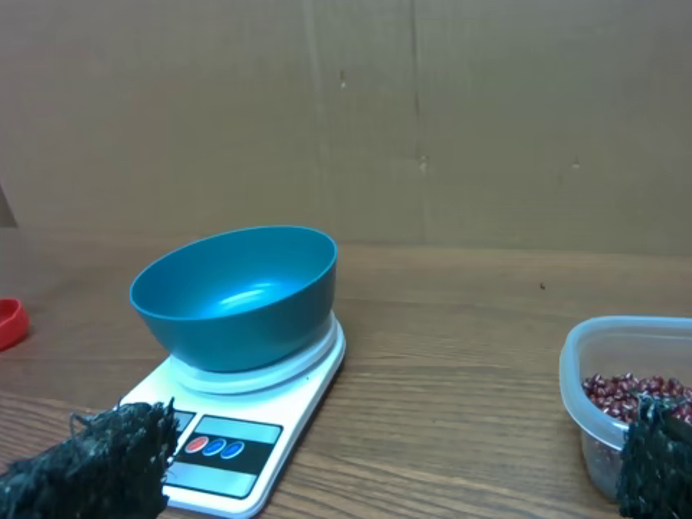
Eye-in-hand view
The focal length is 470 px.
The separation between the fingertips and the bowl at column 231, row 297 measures 40 cm.
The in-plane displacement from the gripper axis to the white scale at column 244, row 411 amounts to 12 cm to the left and 17 cm down.
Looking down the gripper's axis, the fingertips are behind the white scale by 19 cm.
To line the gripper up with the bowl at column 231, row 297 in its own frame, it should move 17 cm to the left and 15 cm down.
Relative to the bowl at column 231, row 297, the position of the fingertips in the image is lower.
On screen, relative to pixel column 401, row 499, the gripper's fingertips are higher.
